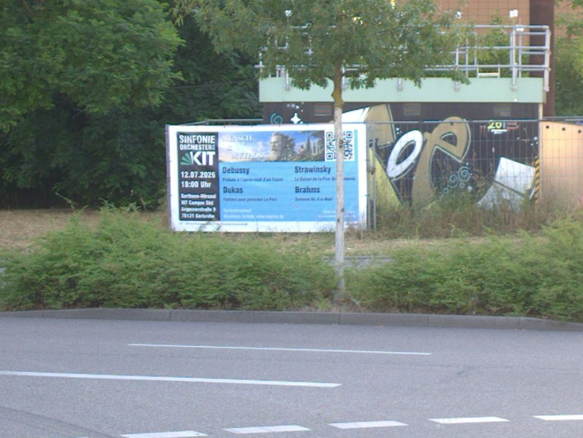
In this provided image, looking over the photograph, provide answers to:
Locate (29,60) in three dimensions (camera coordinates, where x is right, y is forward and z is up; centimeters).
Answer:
(-452, 3375, 272)

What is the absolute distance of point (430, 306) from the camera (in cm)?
2171

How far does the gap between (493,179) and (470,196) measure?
50cm

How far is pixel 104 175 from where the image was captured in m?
40.3

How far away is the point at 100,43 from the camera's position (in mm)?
34225

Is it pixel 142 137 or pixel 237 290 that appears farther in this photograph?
pixel 142 137

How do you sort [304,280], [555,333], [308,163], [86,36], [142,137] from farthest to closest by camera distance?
[142,137], [86,36], [308,163], [304,280], [555,333]

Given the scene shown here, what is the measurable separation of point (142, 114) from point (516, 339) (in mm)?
22065

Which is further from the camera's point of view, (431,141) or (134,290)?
(431,141)

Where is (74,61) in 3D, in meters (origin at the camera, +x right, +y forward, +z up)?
(-3.78, 34.01, 2.72)

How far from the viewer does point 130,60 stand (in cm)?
3429

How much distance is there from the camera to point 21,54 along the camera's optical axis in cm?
3375

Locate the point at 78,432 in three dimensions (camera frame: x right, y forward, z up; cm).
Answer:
(-133, 1225, -132)

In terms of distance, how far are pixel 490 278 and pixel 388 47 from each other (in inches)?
108

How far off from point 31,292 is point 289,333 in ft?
13.8

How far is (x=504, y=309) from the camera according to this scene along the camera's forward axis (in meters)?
21.5

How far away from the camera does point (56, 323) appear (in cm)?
2146

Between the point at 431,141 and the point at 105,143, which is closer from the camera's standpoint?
the point at 431,141

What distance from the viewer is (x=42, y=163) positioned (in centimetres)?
4157

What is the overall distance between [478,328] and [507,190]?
11.1 m

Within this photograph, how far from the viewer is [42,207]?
42.8m

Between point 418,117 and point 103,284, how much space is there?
431 inches

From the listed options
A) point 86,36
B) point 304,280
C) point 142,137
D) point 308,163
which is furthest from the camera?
point 142,137
